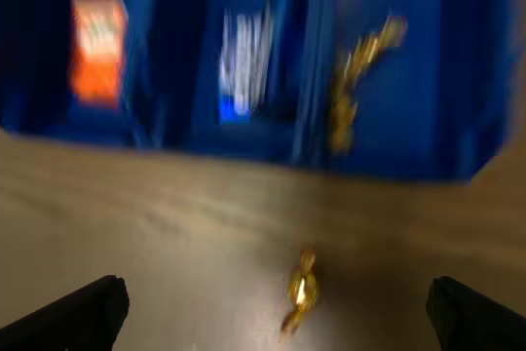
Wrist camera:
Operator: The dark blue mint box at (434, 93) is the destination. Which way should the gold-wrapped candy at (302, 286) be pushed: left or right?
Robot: right
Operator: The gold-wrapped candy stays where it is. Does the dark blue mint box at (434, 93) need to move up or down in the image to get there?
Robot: down
